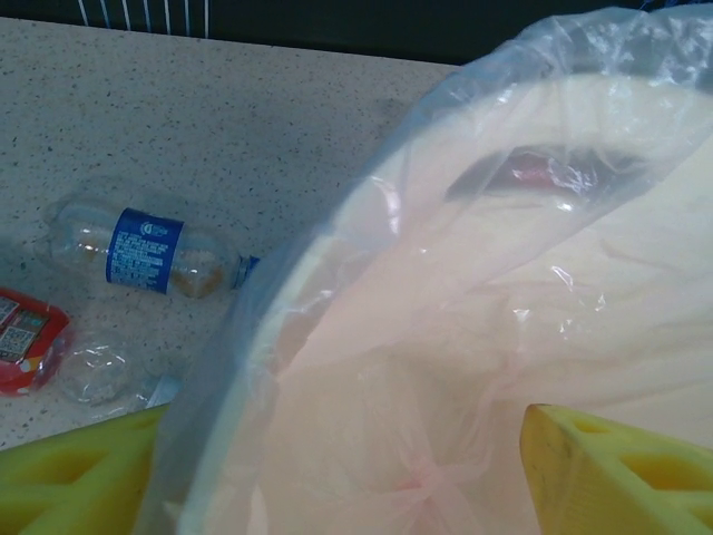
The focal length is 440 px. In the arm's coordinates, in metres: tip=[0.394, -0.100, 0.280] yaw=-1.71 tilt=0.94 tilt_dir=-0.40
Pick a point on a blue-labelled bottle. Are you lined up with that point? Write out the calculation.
Blue-labelled bottle: at (97, 239)
Spot straight below the gripper: (246, 451)
Gap right in the picture ≈ -0.119 m
Gap up in the picture ≈ 0.130 m
Picture right, in the arm's axes = (cos(yaw), sin(yaw)) = (cos(-1.71), sin(-1.71)) = (-0.139, -0.990)
Picture up, in the arm's axes = (-sin(yaw), cos(yaw)) = (0.990, -0.139)
Move = gap right × picture right + gap up × picture up = -0.119 × (-0.139, -0.990) + 0.130 × (0.990, -0.139) = (0.145, 0.100) m
Goal = tip + move = (0.394, -0.100) + (0.145, 0.100) = (0.539, 0.000) m
Length of the move = √(0.145² + 0.100²) = 0.176 m
Lined up (within 0.02 m)? 0.176 ≥ 0.02, so no
